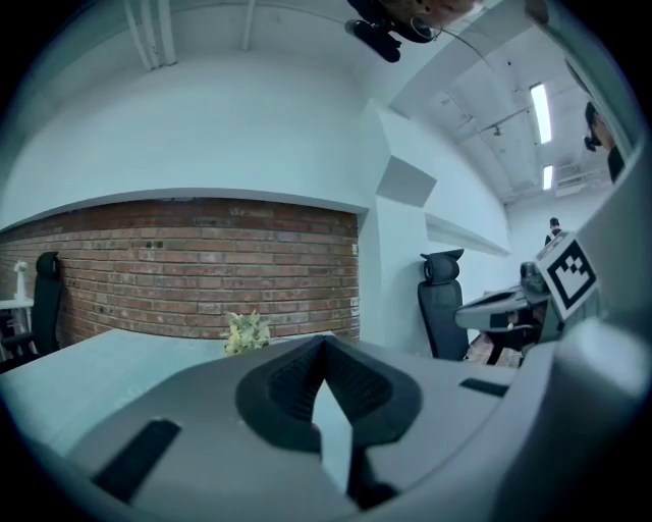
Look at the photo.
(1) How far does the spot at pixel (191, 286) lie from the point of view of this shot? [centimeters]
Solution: Looks like 57 centimeters.
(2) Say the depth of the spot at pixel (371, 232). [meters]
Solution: I'd estimate 0.79 meters.
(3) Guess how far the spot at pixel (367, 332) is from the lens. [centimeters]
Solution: The spot at pixel (367, 332) sits about 79 centimeters away.
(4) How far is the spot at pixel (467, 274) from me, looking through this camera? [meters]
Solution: Maybe 1.44 meters.
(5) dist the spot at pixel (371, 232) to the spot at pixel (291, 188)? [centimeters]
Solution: About 46 centimeters.
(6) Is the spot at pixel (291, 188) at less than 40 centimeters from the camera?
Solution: no
